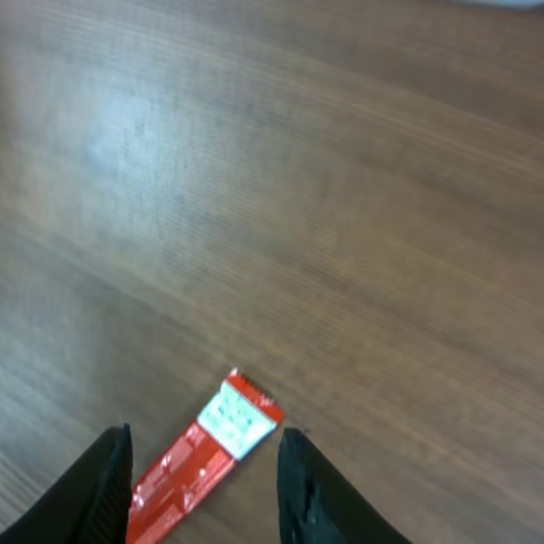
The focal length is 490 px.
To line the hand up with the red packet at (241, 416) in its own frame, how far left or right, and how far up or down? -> 1.8 centimetres to the right / 9.6 centimetres down.
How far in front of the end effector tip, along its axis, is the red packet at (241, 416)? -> 12.1 centimetres.
